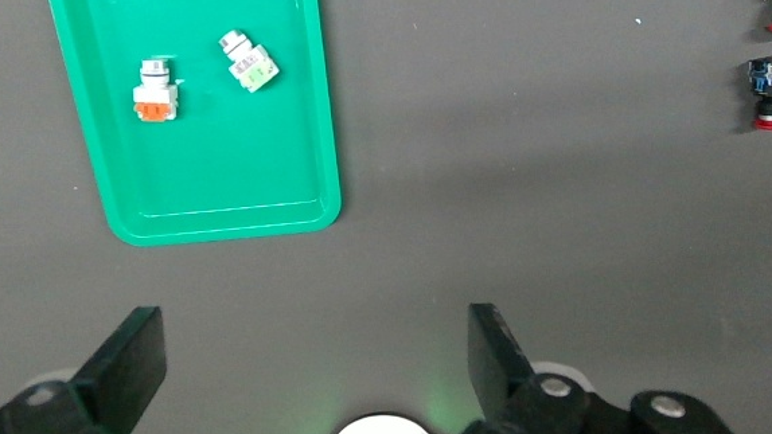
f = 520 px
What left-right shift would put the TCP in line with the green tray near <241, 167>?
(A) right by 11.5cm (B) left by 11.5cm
(B) left by 11.5cm

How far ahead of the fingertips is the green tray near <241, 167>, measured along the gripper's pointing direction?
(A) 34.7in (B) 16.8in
(B) 16.8in

